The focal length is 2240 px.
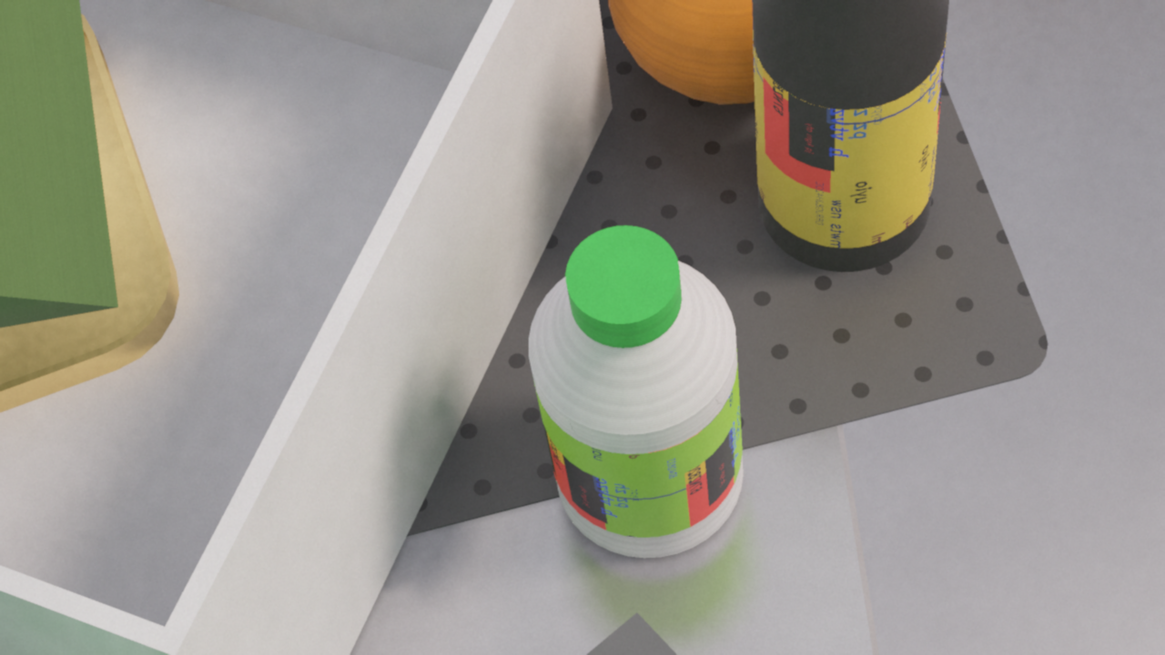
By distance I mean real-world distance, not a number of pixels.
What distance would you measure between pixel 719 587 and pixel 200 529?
161mm

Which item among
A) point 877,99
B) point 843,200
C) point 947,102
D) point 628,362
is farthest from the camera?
point 947,102

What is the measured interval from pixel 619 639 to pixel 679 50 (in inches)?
7.58

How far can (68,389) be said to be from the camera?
720 millimetres

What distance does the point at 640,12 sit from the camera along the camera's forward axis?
2.335ft

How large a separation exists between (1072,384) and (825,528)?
1030 millimetres

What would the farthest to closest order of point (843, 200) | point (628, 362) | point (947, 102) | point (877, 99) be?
point (947, 102)
point (843, 200)
point (877, 99)
point (628, 362)

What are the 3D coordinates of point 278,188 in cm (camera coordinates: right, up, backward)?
(-10.2, 4.6, -75.2)

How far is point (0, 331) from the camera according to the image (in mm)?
730

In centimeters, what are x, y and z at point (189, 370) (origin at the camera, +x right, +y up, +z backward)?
(-12.6, -1.4, -72.0)

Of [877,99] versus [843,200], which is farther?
[843,200]

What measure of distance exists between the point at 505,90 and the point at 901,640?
1.003 meters

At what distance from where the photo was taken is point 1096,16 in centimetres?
182.9

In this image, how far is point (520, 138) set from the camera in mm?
676

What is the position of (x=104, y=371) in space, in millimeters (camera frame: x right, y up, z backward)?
(-153, -14, -720)

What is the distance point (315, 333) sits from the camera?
0.723 meters

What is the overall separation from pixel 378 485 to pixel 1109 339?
1.130m

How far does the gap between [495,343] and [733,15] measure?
0.418 ft

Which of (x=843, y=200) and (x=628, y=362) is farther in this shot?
(x=843, y=200)

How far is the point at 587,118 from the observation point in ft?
2.415

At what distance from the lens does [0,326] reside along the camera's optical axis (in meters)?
0.633

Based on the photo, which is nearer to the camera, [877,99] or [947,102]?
[877,99]

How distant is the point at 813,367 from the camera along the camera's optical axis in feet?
2.311
